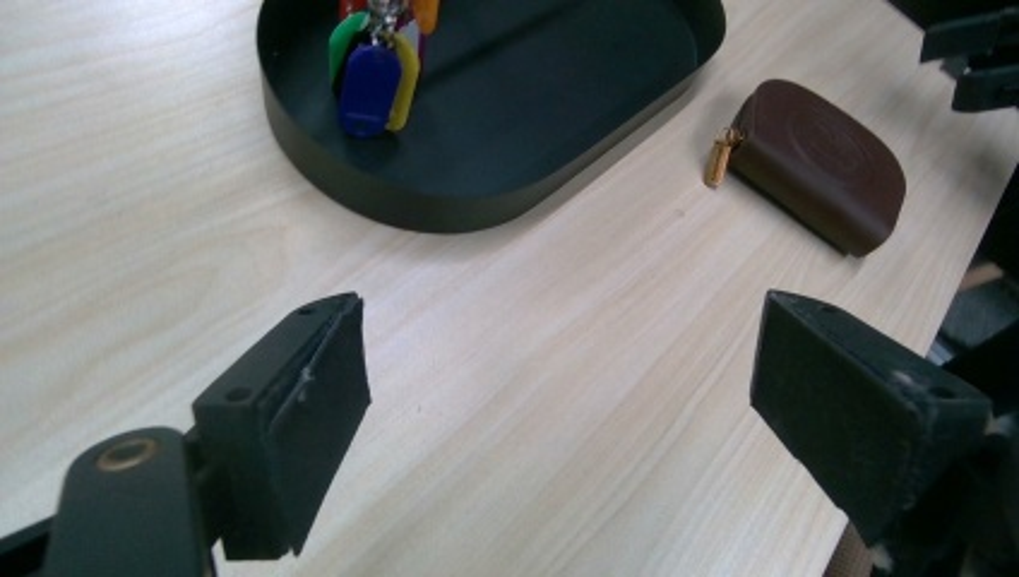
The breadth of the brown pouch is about 0.105 metres.
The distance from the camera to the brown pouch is 0.288 metres.
